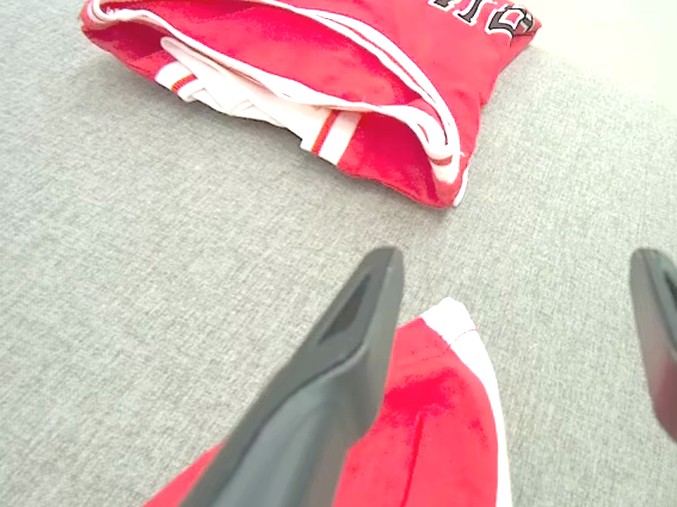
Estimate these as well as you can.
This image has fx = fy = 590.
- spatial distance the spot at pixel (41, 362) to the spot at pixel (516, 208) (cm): 18
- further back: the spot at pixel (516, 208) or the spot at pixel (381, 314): spot at pixel (516, 208)
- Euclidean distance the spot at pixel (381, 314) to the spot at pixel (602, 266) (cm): 19
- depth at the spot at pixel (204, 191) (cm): 24
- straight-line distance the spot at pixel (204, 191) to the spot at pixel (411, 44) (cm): 12
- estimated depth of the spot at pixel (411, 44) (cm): 28
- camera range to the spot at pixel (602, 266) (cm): 24
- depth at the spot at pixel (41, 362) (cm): 19
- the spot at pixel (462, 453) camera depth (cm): 16
